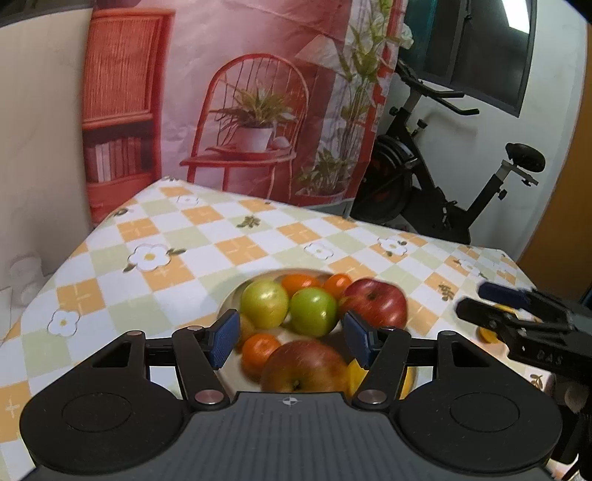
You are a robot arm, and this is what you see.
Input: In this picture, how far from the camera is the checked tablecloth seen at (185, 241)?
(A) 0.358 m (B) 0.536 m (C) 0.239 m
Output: A
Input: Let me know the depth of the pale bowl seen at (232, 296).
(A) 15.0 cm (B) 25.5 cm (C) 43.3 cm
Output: B
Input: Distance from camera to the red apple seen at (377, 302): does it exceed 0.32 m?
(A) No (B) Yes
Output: A
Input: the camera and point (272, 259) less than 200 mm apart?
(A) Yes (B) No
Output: B
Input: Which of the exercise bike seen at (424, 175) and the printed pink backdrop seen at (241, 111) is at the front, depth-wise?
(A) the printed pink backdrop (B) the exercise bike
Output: A
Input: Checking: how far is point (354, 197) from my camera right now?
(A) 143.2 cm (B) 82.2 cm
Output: A
